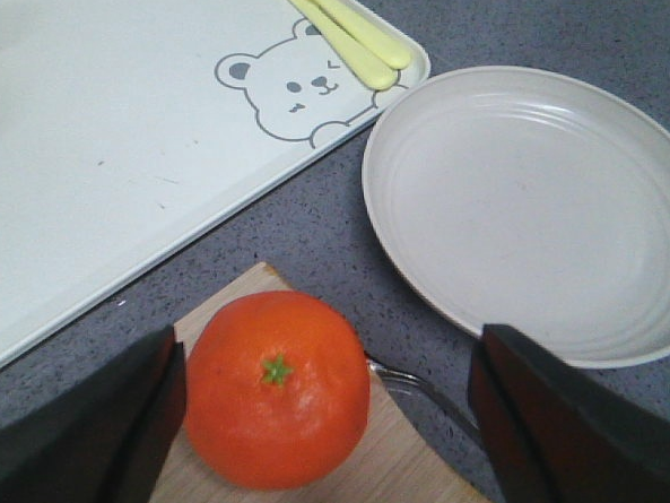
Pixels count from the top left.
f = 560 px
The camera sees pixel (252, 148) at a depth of 13 inches.
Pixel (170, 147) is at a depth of 13 inches.
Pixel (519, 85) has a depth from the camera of 14 inches.
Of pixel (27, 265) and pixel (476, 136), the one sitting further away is pixel (476, 136).
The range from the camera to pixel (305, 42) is 15 inches.
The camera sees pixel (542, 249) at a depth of 12 inches.
